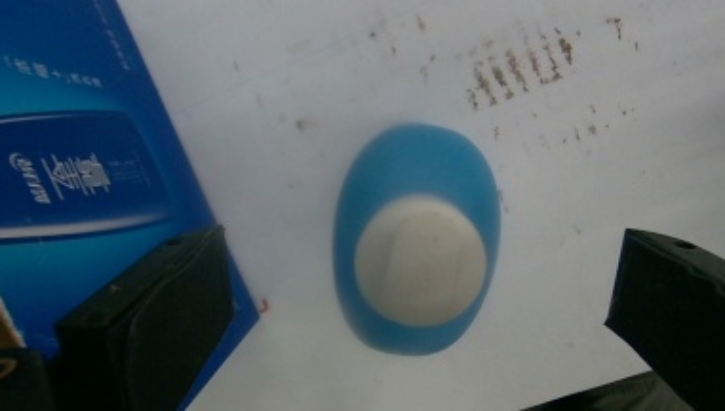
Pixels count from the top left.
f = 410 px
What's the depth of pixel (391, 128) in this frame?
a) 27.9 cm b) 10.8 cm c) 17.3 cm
a)
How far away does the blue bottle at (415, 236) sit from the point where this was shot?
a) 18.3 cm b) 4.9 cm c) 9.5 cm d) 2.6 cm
c)
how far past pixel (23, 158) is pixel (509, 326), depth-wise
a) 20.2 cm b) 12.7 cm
b)
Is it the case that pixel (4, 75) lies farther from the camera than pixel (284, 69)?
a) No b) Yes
a)
